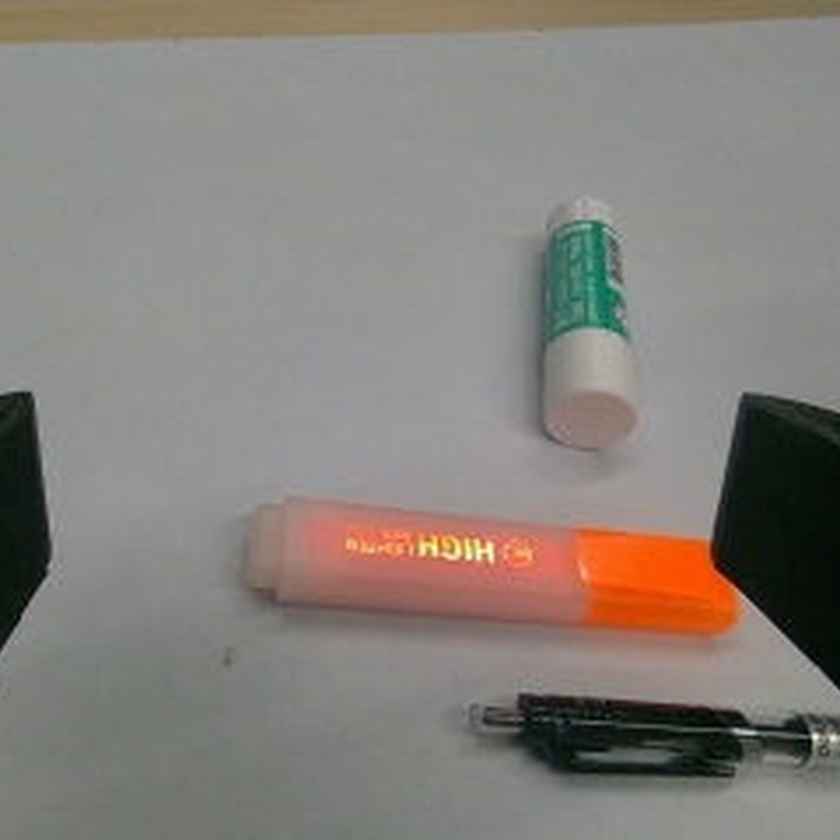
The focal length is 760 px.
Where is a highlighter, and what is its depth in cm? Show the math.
Pixel: (341, 554)
Edge pixels: (488, 619), (498, 521)
Apparent span = sqrt((498 - 488)^2 + (619 - 521)^2) = 99 px
Real span ≈ 2.4 cm
Depth = focal length * real span / apparent span = 760 * 2.4 / 99 = 18.4 cm
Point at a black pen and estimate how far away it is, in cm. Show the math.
Pixel: (593, 733)
Edge pixels: (689, 775), (693, 705)
Apparent span = sqrt((693 - 689)^2 + (775 - 705)^2) = 70 px
Real span ≈ 1.5 cm
Depth = focal length * real span / apparent span = 760 * 1.5 / 70 = 16.3 cm
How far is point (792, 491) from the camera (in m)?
0.084
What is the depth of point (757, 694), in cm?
18.6
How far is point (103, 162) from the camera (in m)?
0.279
